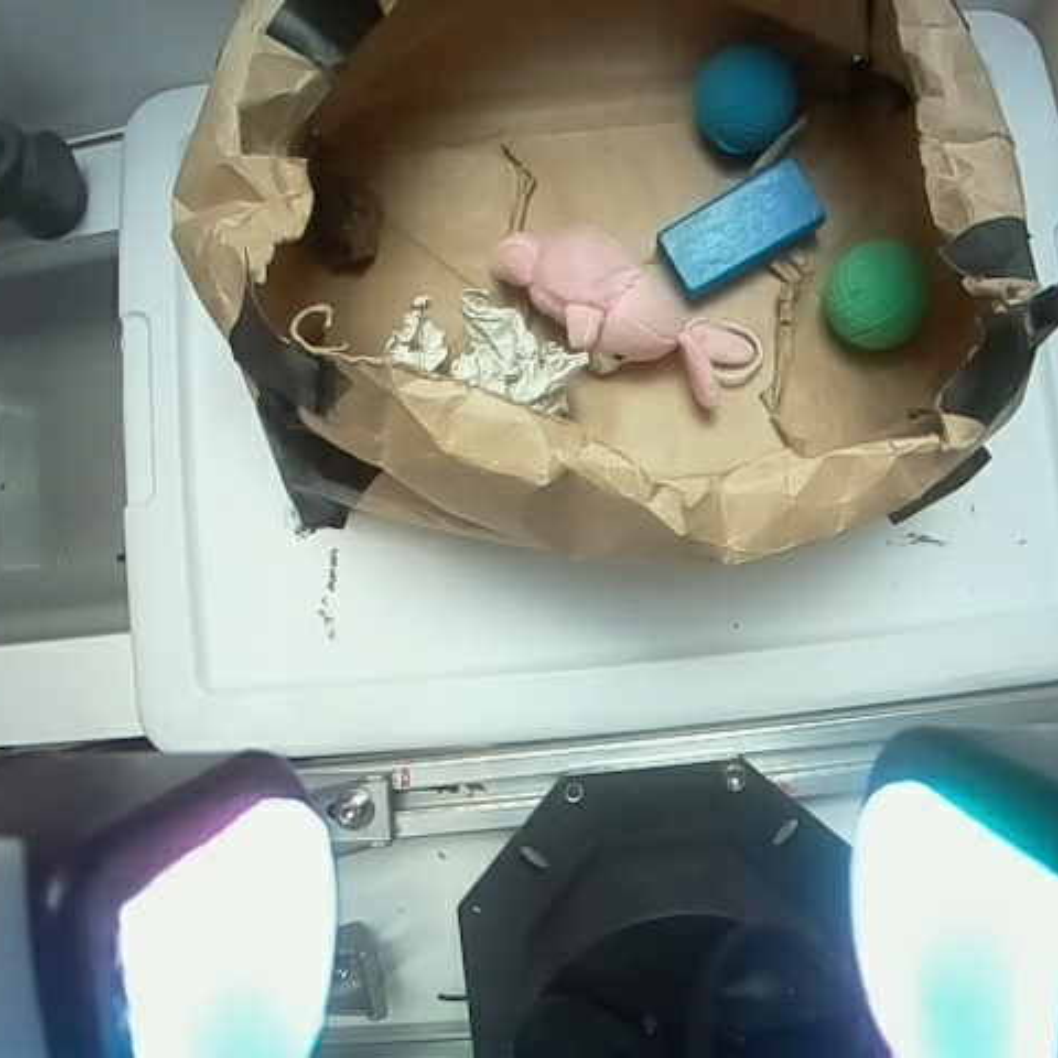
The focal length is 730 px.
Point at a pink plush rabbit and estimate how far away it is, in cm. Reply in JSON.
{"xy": [600, 298], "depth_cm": 29.3}
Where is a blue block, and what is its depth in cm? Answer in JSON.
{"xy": [741, 228], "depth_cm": 29.4}
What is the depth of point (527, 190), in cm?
31.3
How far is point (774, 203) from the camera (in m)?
0.295
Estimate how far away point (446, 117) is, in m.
0.312
